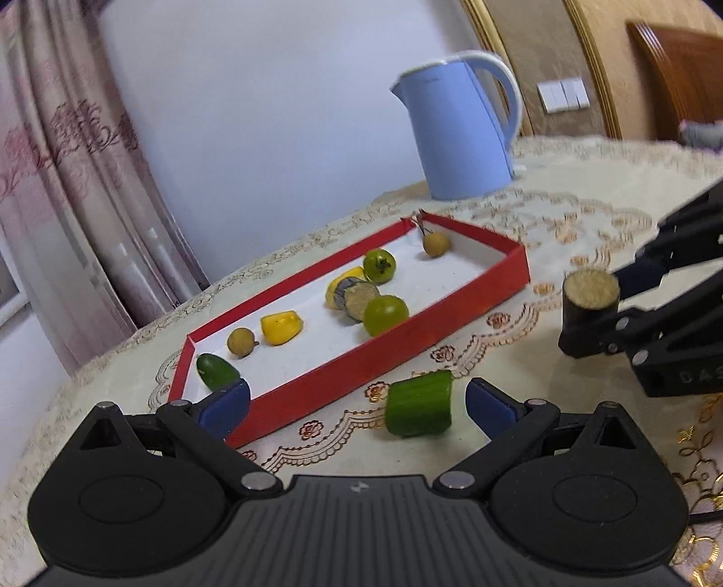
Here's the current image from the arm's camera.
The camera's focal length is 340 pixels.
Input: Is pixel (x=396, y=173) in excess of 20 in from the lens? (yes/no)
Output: Yes
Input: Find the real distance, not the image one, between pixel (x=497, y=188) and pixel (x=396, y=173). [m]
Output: Around 0.704 m, point to point.
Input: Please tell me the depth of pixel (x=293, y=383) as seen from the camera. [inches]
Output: Pixel (x=293, y=383) sits about 8.3 in away.
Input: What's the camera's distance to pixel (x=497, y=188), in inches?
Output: Depth: 19.5 in.
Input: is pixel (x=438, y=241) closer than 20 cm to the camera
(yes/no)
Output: No
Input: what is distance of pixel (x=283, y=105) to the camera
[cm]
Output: The camera is 102.1 cm from pixel (x=283, y=105).
